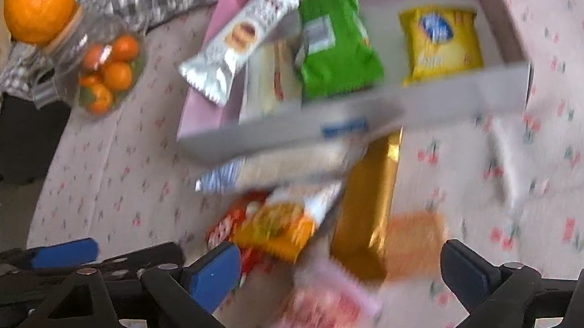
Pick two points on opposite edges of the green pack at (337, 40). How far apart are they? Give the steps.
Physical size ≈ 5.0 cm
Endpoints: (300, 51), (367, 33)
Apparent size = √((367 − 300)² + (51 − 33)²) = 69 px
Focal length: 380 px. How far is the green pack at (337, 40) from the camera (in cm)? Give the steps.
Distance from the camera = focal length × physical size ÷ apparent size = 380 × 5.0 ÷ 69 = 27.5 cm
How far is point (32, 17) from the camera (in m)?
0.288
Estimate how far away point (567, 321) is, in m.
0.060
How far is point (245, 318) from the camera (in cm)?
22.6
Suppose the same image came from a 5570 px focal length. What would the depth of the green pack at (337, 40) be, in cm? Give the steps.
Distance from the camera = focal length × physical size ÷ apparent size = 5570 × 5.0 ÷ 69 = 403.6 cm
